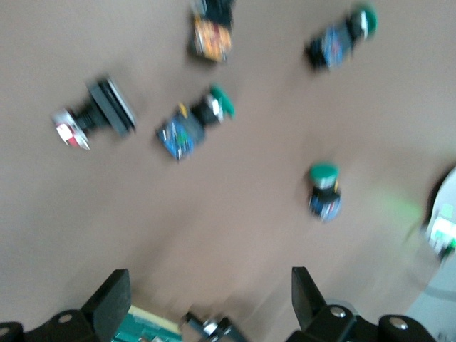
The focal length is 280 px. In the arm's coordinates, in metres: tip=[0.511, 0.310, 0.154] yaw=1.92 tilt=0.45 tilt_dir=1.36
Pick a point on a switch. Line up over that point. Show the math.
Switch: at (142, 328)
Spot straight below the gripper: (163, 180)
Offset right in the image ≈ -0.044 m
Offset up in the image ≈ -0.166 m
Image right, in the arm's axes = (cos(yaw), sin(yaw)) = (cos(1.92), sin(1.92)) = (-0.342, 0.940)
Image up, in the arm's axes = (-sin(yaw), cos(yaw)) = (-0.940, -0.342)
Move = offset right × image right + offset up × image up = -0.044 × (-0.342, 0.940) + (-0.166) × (-0.940, -0.342) = (0.171, 0.015) m
Target = tip + move = (0.511, 0.310) + (0.171, 0.015) = (0.682, 0.325) m
Distance to move = √(0.171² + 0.015²) = 0.172 m
Lined up to begin with (within 0.02 m)? 0.172 ≥ 0.02, so no
